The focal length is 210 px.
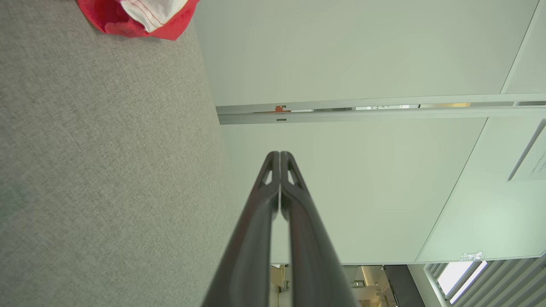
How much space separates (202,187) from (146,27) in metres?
0.23

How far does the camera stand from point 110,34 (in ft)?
0.55

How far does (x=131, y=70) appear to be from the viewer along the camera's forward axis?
18.8cm

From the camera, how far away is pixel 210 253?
0.35 metres

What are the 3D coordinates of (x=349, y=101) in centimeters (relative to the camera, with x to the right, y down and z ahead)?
(26.0, -15.0, 70.9)

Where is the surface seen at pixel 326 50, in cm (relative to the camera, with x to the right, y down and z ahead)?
(16.0, -28.6, 62.5)

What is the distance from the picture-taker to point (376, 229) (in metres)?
1.07

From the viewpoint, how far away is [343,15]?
0.57 m

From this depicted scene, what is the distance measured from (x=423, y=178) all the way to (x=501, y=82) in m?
0.43

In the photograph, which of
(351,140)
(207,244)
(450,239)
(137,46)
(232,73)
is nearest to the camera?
(137,46)

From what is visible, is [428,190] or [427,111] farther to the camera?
[428,190]

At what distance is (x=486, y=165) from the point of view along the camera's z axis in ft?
2.73

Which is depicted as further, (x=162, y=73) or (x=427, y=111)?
(x=427, y=111)

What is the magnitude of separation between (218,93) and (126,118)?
1.832 feet

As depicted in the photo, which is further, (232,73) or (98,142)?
(232,73)

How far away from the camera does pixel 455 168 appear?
2.779 ft

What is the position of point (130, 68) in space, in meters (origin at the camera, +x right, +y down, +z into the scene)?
(-0.131, -0.071, 0.187)

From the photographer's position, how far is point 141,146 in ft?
0.65

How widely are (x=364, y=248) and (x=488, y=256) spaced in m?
0.80

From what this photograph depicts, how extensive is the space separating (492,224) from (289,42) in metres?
1.35

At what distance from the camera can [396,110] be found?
2.348 feet

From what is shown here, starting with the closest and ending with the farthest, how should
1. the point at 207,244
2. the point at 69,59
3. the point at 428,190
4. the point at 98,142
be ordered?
1. the point at 69,59
2. the point at 98,142
3. the point at 207,244
4. the point at 428,190

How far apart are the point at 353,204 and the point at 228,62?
2.677 feet
